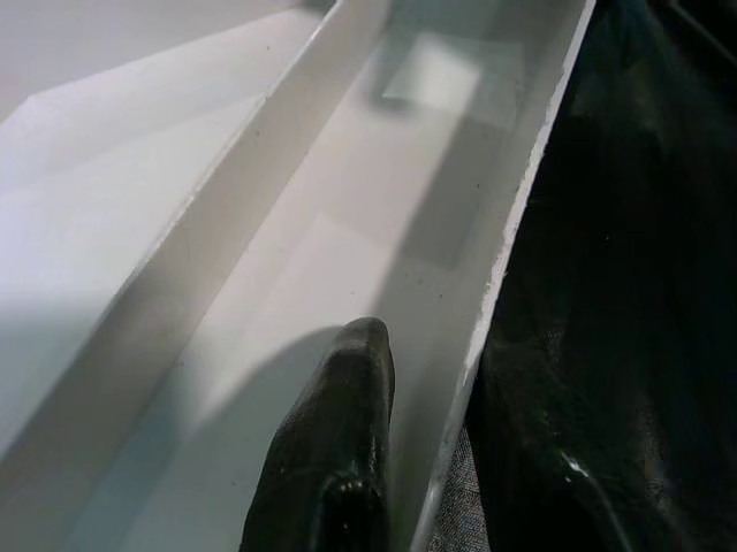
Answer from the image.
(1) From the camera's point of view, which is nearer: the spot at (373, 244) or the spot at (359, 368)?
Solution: The spot at (359, 368)
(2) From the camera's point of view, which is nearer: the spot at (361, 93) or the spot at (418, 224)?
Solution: The spot at (418, 224)
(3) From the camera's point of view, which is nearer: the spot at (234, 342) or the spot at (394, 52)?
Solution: The spot at (234, 342)
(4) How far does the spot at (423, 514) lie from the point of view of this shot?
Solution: 7.2 cm
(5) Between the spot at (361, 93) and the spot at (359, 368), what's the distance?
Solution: 13.6 cm
